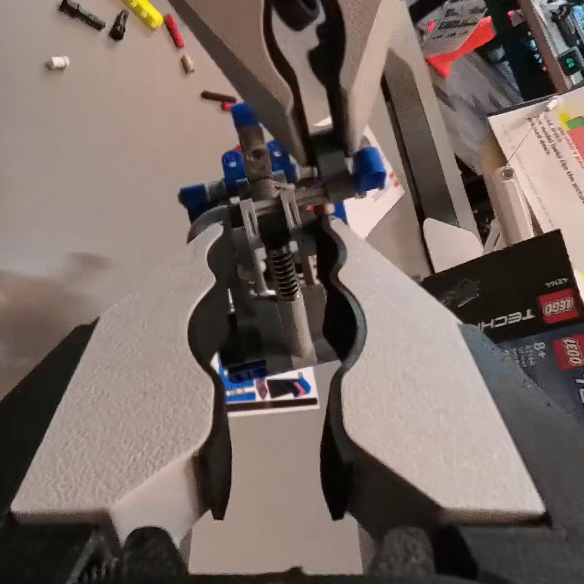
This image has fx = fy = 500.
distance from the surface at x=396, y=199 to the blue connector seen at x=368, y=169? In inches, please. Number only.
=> 15
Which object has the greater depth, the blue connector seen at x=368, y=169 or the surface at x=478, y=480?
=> blue connector seen at x=368, y=169
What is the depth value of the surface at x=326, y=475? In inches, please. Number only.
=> 11
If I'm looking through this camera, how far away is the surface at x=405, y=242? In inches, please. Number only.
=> 19
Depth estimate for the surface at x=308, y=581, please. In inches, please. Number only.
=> 2
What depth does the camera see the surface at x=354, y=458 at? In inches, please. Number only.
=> 3
